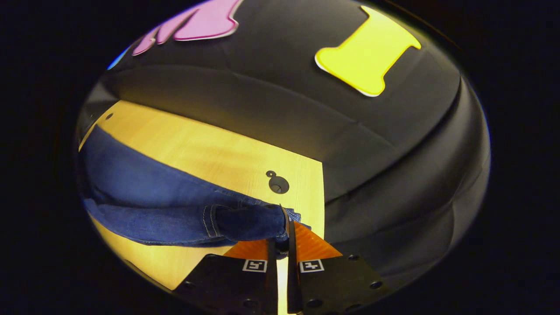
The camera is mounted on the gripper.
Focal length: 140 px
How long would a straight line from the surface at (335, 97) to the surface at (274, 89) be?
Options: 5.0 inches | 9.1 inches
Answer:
5.0 inches
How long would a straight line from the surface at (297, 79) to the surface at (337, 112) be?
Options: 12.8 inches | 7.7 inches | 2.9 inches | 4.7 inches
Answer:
4.7 inches
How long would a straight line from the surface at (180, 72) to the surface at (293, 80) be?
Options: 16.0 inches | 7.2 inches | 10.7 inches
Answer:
10.7 inches
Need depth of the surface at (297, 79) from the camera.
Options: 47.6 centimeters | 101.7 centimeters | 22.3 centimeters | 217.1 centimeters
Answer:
22.3 centimeters
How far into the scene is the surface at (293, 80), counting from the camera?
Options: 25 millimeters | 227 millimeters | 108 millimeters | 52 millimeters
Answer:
227 millimeters
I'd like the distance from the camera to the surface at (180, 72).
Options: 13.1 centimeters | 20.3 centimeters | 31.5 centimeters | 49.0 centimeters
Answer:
20.3 centimeters
